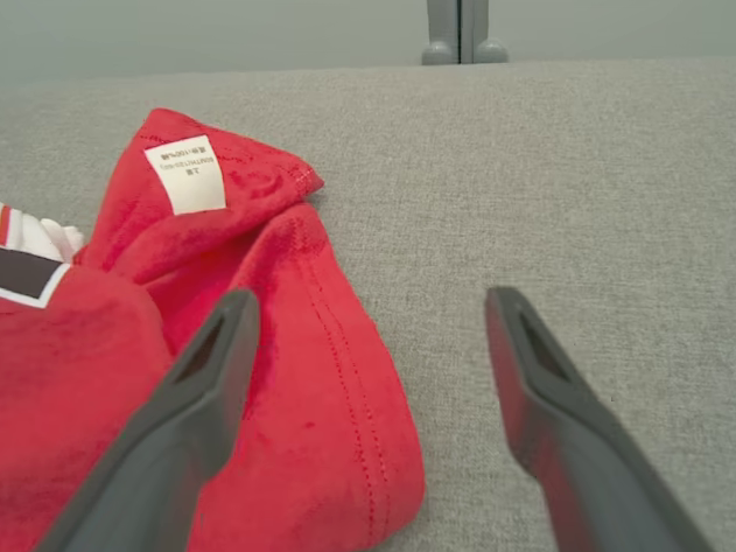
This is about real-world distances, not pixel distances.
Straight-line distance, the spot at pixel (266, 99) to the spot at pixel (102, 361): 25 cm.
Along the camera's viewing axis, the spot at pixel (380, 141) is 32 cm out.
Along the depth axis, the spot at pixel (266, 99) lies beyond the spot at pixel (102, 361) by 21 cm.
In this photo, of the spot at pixel (327, 293) and the spot at pixel (302, 461), the one closer to the camera is the spot at pixel (302, 461).
